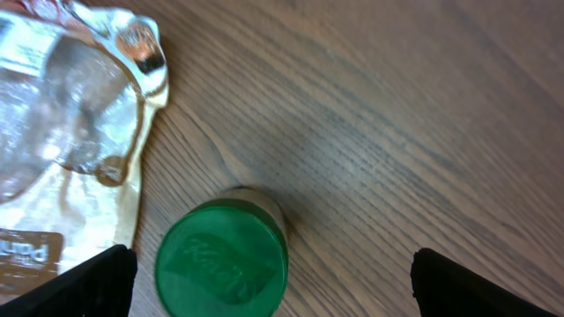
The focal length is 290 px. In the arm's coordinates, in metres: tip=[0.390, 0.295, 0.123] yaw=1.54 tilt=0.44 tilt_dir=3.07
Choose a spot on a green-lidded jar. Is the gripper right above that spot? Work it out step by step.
Green-lidded jar: pixel (222, 256)
Going straight down, the gripper lands at: (277, 227)
Error right in the image: about -0.027 m
Error up in the image: about -0.012 m
Image right, in the arm's axes = (cos(yaw), sin(yaw)) = (cos(1.54), sin(1.54)) = (0.031, 1.000)
Image up, in the arm's axes = (-sin(yaw), cos(yaw)) = (-1.000, 0.031)
Move = error right * image right + error up * image up = -0.027 * (0.031, 1.000) + (-0.012) * (-1.000, 0.031) = (0.011, -0.027) m
New position = tip + move = (0.390, 0.295) + (0.011, -0.027) = (0.401, 0.268) m
Length of the move = sqrt(0.011^2 + (-0.027)^2) = 0.029 m
Lined up (within 0.02 m)? 0.029 >= 0.02, so no
